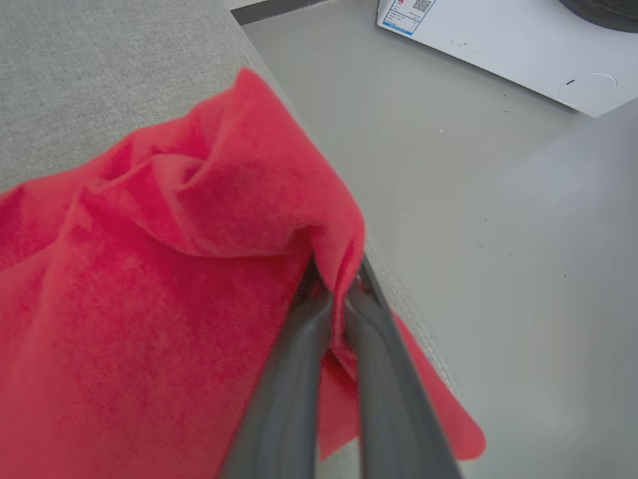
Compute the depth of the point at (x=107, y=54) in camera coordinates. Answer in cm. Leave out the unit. 17.0
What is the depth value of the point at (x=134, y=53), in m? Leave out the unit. 0.175
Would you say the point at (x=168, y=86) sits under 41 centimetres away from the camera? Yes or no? yes
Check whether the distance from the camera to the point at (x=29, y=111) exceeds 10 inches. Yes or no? no
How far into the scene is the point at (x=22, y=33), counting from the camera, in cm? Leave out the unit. 16.0
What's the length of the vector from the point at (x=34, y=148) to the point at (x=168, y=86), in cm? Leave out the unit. 6.9
